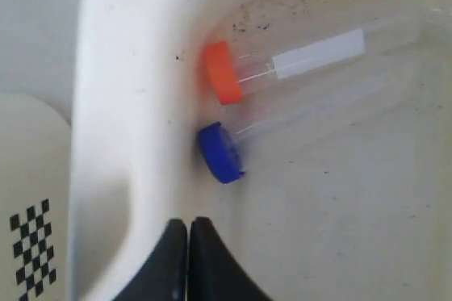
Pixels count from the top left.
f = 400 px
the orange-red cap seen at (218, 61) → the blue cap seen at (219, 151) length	46 millimeters.
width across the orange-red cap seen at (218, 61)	13 millimeters.
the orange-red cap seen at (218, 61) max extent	32 millimeters.
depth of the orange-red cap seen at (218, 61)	202 millimeters.
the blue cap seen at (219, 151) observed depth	207 millimeters.
